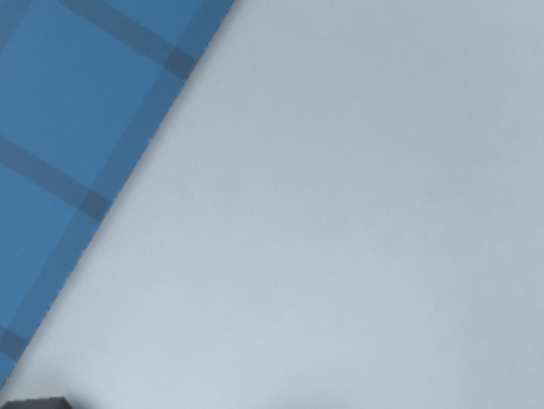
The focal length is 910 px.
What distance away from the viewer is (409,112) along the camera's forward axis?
0.17 metres

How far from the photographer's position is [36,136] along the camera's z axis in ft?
0.56

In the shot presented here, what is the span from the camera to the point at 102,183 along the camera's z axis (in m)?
0.17

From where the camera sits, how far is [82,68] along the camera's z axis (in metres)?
0.17
